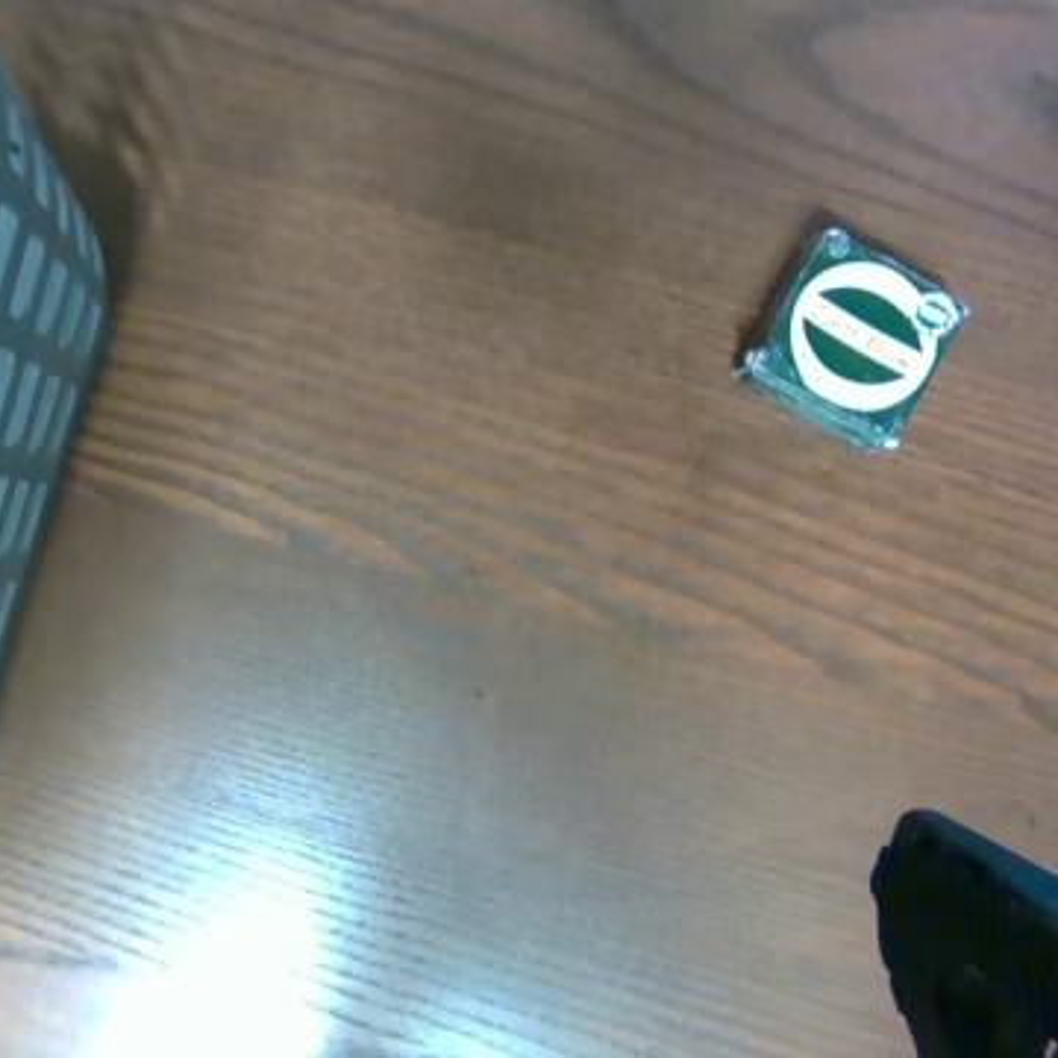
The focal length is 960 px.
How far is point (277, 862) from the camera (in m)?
0.38
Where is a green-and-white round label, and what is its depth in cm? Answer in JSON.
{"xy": [874, 324], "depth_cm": 35.7}
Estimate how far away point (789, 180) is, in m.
0.39
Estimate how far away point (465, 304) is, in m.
0.39
